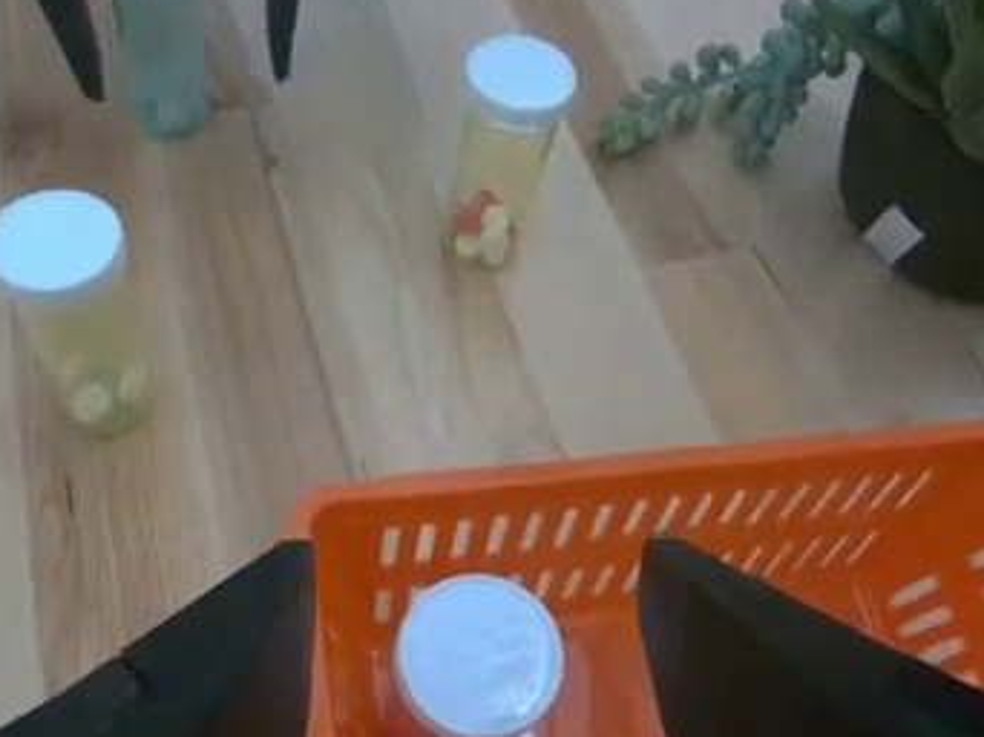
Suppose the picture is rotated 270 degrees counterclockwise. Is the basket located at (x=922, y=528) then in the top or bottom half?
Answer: bottom
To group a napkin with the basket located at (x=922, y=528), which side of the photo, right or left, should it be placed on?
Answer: right
